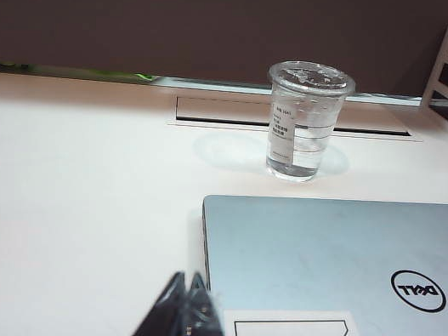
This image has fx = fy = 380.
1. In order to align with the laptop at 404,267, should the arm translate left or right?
right
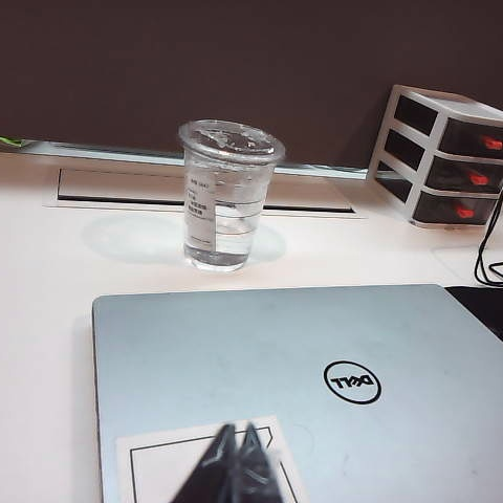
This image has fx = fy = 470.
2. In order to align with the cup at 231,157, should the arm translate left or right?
left
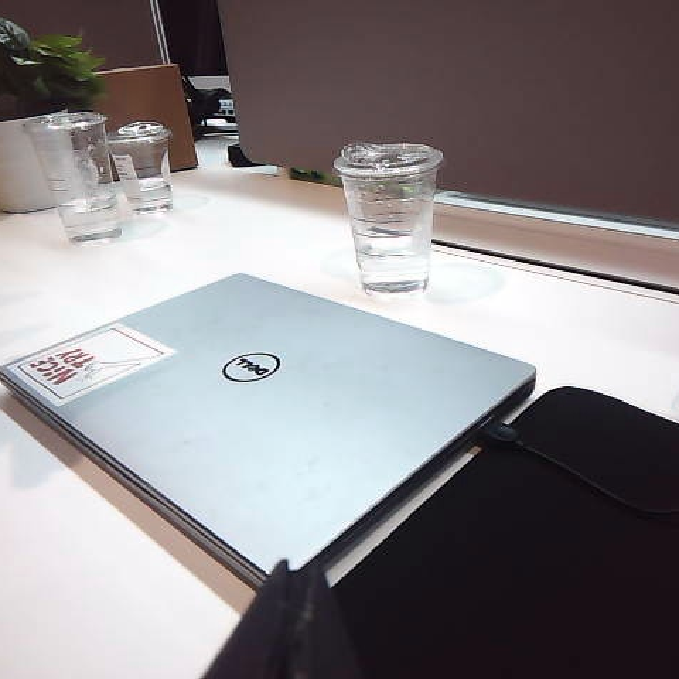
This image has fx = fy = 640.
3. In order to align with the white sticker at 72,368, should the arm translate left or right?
left
